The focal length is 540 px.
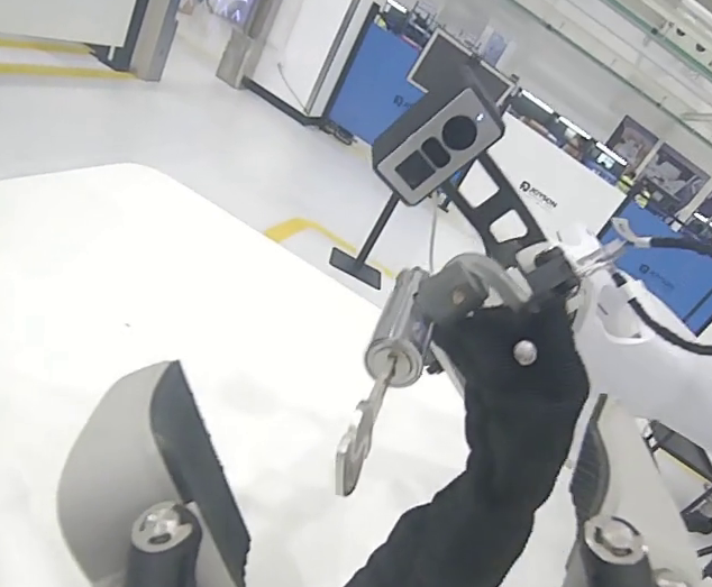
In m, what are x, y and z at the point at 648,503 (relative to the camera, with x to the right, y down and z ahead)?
(0.054, 0.038, 0.090)

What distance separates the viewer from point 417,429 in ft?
1.825

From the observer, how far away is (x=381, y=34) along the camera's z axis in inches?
162.05

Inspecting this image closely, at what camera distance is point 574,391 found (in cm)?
19.8

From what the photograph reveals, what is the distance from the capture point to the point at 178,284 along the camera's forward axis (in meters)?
0.590

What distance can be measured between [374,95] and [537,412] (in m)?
4.292

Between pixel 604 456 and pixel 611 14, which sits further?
pixel 611 14

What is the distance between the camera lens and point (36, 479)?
0.322m

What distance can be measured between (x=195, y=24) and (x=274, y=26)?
578 mm

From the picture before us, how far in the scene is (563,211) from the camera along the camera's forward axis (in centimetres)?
404.1

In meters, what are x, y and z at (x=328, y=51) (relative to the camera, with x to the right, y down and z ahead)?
(-0.190, -1.724, 4.174)

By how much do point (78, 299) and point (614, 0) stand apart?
5.198 meters

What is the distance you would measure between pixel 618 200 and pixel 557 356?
14.003ft

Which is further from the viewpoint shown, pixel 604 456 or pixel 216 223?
pixel 216 223

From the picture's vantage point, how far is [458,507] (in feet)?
0.696

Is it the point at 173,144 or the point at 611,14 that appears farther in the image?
the point at 611,14

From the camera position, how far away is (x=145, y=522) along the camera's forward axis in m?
0.088
